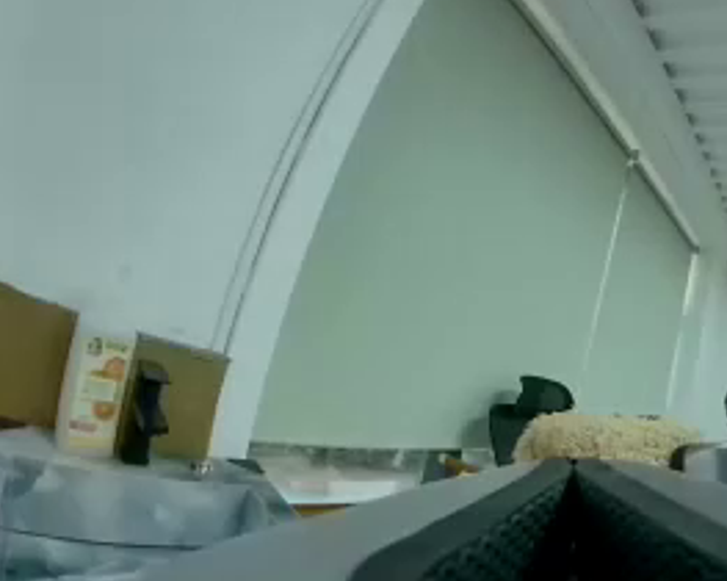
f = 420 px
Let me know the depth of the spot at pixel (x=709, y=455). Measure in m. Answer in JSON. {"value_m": 0.13}
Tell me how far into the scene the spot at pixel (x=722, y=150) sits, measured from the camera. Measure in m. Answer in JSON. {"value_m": 2.29}
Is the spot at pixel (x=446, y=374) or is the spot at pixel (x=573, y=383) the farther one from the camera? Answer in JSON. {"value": "spot at pixel (x=573, y=383)"}
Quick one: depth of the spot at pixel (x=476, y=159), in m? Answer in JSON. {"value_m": 1.58}
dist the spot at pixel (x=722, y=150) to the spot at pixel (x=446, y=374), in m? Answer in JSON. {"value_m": 2.89}
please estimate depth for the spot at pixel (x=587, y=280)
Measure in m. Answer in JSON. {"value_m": 2.12}
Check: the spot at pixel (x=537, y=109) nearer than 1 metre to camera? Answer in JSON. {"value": false}
